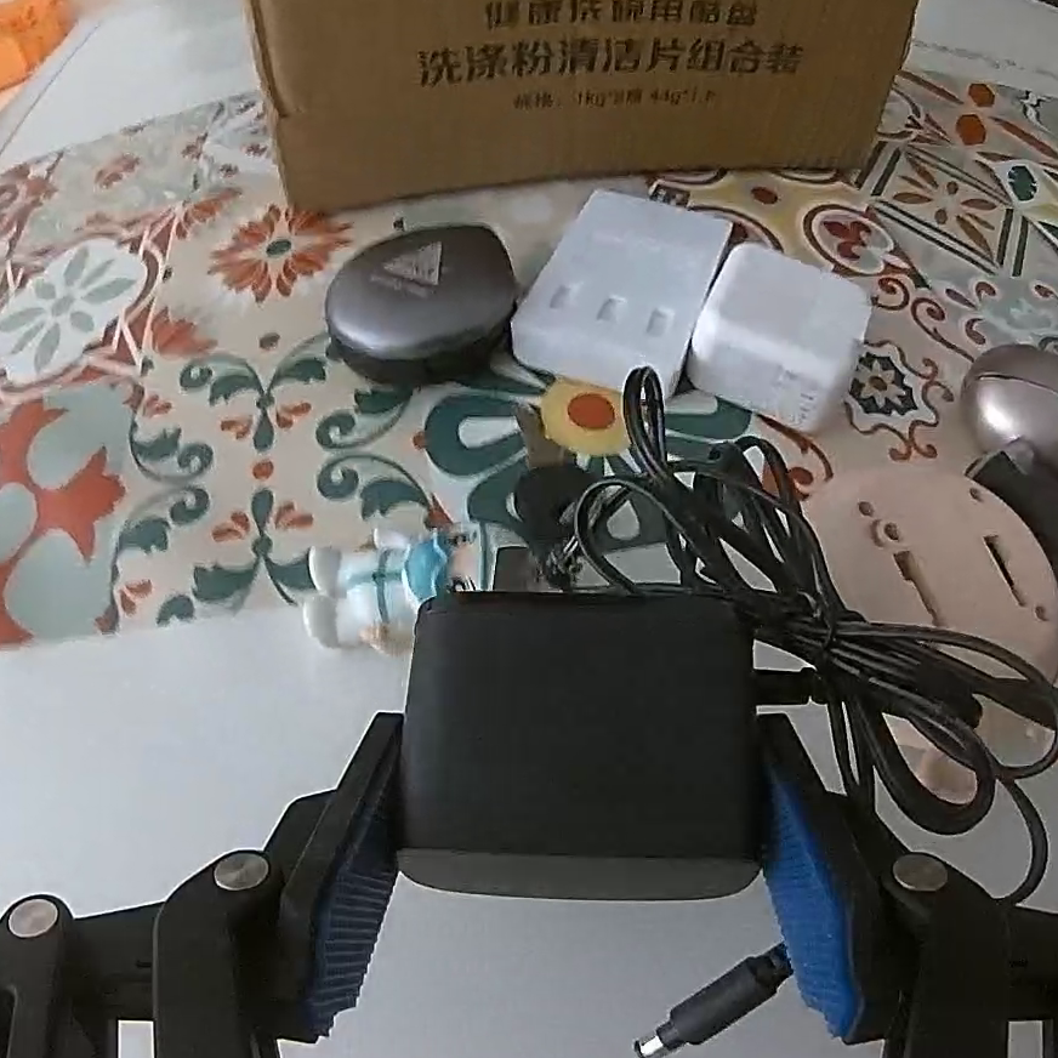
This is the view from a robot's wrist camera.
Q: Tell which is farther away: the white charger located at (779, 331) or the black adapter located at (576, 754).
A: The white charger
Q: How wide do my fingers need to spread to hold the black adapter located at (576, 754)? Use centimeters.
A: ~4.9 centimeters
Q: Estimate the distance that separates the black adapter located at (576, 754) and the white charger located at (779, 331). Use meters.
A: ~0.131 meters
